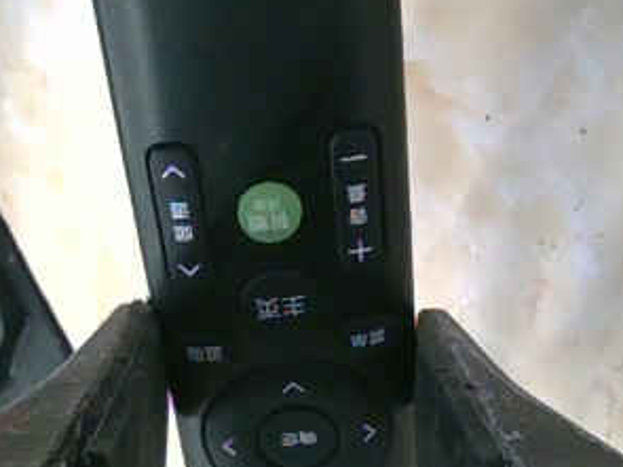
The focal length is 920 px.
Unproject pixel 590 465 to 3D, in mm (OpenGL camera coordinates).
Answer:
(24, -20, -80)

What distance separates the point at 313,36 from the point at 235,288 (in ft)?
0.121

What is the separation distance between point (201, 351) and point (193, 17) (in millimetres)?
43

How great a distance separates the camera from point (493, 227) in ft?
0.590

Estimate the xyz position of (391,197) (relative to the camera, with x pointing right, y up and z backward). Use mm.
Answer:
(11, 5, -123)

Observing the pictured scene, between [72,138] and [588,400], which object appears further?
[72,138]

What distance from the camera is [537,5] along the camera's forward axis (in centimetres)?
16.3

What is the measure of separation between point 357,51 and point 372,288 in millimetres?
34

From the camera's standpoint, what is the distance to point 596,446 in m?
0.085

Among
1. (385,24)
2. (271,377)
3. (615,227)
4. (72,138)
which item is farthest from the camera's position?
(72,138)

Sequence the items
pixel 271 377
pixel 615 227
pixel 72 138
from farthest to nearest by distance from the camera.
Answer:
pixel 72 138, pixel 615 227, pixel 271 377

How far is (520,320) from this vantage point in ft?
0.588

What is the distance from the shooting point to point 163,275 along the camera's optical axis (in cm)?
12.7

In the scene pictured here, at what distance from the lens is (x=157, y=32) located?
11.2 cm

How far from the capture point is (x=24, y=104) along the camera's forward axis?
322 millimetres

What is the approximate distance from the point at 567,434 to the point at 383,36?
0.052 m

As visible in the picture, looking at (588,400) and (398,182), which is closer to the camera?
(398,182)

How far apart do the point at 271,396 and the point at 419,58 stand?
8.4 cm

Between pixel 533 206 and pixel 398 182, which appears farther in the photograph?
pixel 533 206

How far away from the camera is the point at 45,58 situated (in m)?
0.305

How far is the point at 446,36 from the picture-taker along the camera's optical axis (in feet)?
0.590

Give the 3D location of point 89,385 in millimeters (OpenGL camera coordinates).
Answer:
(-25, -17, -104)
